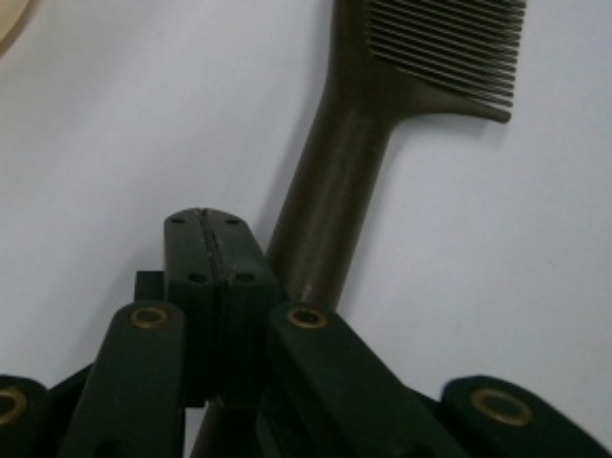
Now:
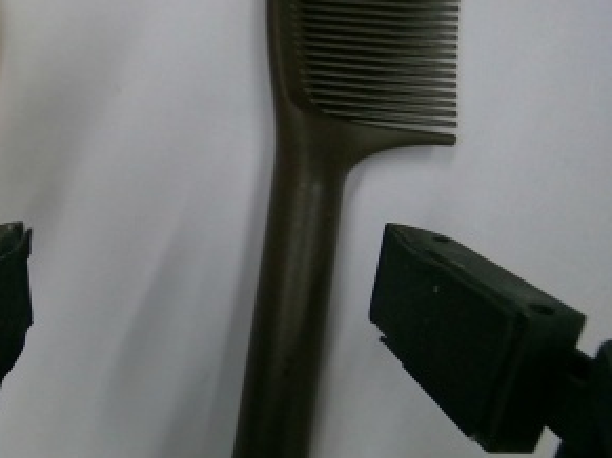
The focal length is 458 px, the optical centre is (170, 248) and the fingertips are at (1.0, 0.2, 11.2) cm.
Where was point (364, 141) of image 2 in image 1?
[419, 96]
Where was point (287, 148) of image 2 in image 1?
[339, 81]
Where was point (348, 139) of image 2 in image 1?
[403, 88]
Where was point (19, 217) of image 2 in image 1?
[38, 140]
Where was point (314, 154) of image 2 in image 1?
[367, 90]
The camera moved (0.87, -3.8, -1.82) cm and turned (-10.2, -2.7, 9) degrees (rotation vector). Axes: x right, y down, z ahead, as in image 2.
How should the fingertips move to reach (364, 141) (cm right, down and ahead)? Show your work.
Match in image 1: (419, 96)
Lens distortion: small
Corrected for the turn = (419, 96) rotated by (10.2, 2.7, -9) degrees = (435, -52)
Parallax in y = -52 - 141 = -193 px
Pixels from centre = -52 - 248 = -300 px
Depth = (focal length * move down - pixels from centre * move ahead) / parallax = (458 * (-3.8) - (-300) * (-1.82)) / (-193) = (-1740.4 - 546) / (-193) = -2286.4 / (-193) = 11.8 cm
Right of the camera = (x - centre x) * depth / focal length = (364 - 170) * 11.8 / 458 = 5.0 cm
Down from the camera = (y - centre y) * depth / focal length = (141 - 248) * 11.8 / 458 = -2.8 cm
From the fingertips = (right, down, depth) - fingertips = (5.0, -2.8, 11.8) - (1.0, 0.2, 11.2) = (4.0, -3.0, 0.6) cm
Between the fingers? no
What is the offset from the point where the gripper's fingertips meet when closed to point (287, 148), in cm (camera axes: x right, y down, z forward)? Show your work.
Match in image 1: (339, 81)
Lens distortion: small
Corrected for the turn = (339, 81) rotated by (10.2, 2.7, -9) degrees = (343, -53)
Parallax in y = -53 - 148 = -201 px
Pixels from centre = -53 - 248 = -301 px
Depth = (focal length * move down - pixels from centre * move ahead) / parallax = (458 * (-3.8) - (-301) * (-1.82)) / (-201) = (-1740.4 - 547.82) / (-201) = -2288.22 / (-201) = 11.4 cm
Right of the camera = (x - centre x) * depth / focal length = (287 - 170) * 11.4 / 458 = 2.9 cm
Down from the camera = (y - centre y) * depth / focal length = (148 - 248) * 11.4 / 458 = -2.5 cm
From the fingertips = (right, down, depth) - fingertips = (2.9, -2.5, 11.4) - (1.0, 0.2, 11.2) = (1.9, -2.7, 0.2) cm
Between the fingers? no
